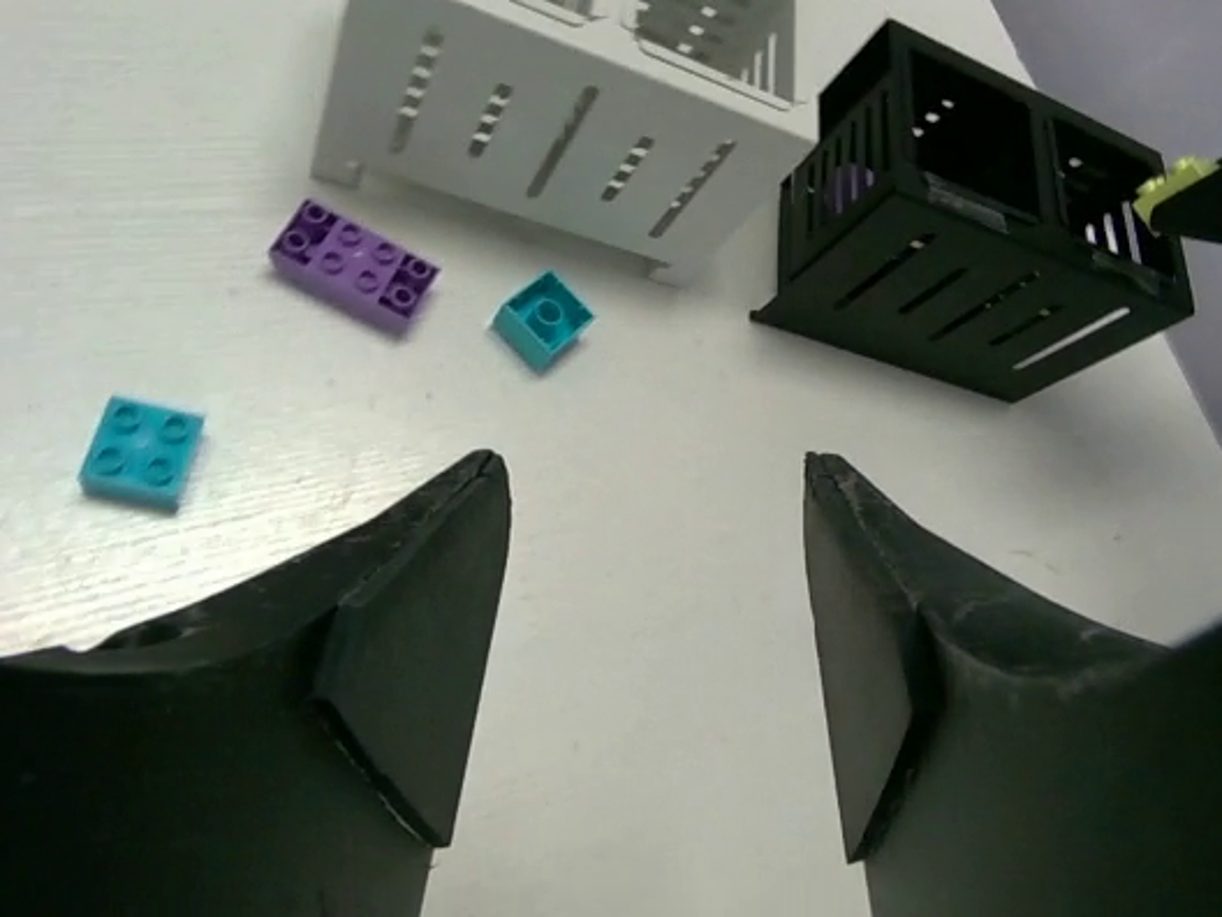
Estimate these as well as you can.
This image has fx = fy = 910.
Reading the photo as a north-up map, which of the square cyan brick at (x=144, y=443) or the purple brick at (x=336, y=258) would you reach first when walking in from its northern edge?
Answer:
the purple brick
After a pan to centre the square cyan brick at (x=144, y=443) that goes twice as far as needed, on which side of centre does the square cyan brick at (x=144, y=443) end up, right or left?
Answer:
right
In an unaltered print of this photo, which half, left or right, should you tell a friend to check for the purple brick at (x=336, y=258)?
Answer:
left
In standard image coordinates, where y grows downward, which of the square cyan brick at (x=144, y=443) or the purple brick at (x=336, y=258) has the larger y value?
Answer:
the square cyan brick
